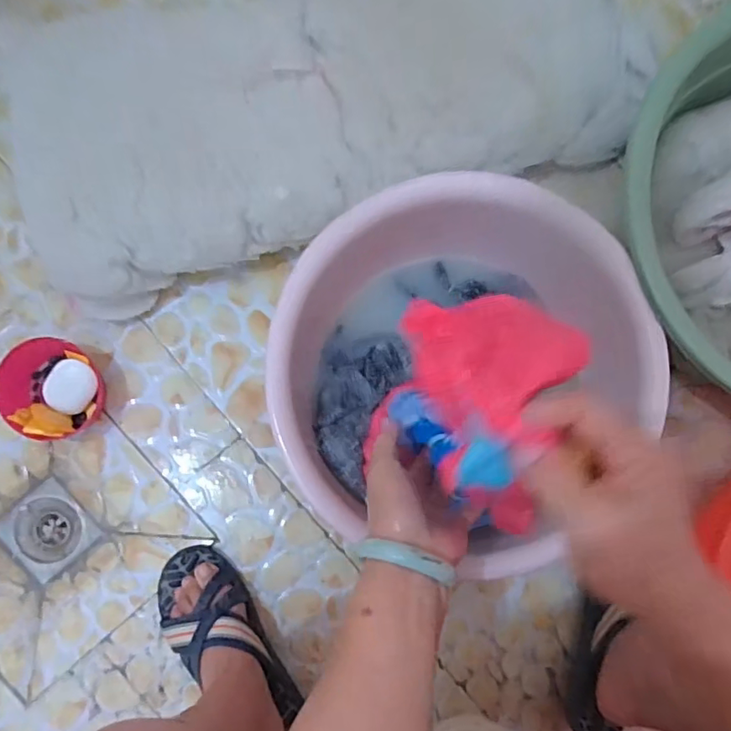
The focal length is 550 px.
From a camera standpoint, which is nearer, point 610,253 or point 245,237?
point 610,253

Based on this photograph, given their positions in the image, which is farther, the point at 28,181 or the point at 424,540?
the point at 28,181

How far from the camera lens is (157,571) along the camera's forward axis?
63.9 cm

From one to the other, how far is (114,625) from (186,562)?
124mm

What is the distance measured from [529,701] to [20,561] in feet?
2.139

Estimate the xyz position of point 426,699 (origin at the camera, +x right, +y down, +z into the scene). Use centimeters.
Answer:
(3.7, 20.0, 29.8)

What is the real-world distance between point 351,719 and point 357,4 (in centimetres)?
71.2

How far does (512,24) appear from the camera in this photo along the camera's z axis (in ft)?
2.168

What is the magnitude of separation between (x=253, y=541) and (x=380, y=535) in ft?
1.107

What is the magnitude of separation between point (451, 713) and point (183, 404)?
1.665 feet

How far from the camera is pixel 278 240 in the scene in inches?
26.54

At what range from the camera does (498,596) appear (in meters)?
0.655

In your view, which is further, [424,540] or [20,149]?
[20,149]

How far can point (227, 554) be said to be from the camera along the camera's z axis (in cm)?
64.7

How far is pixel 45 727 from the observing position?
0.581 m

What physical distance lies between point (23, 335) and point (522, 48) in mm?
654

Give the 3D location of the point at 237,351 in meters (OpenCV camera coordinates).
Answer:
(-0.159, -0.010, 0.703)

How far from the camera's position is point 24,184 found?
0.646m

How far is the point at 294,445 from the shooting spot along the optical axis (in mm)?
541

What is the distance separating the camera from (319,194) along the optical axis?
0.656 meters

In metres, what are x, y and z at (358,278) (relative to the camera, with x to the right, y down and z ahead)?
(-0.007, -0.091, 0.655)

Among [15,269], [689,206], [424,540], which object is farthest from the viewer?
[15,269]

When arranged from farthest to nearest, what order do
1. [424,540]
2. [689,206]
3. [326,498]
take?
[689,206] > [326,498] > [424,540]
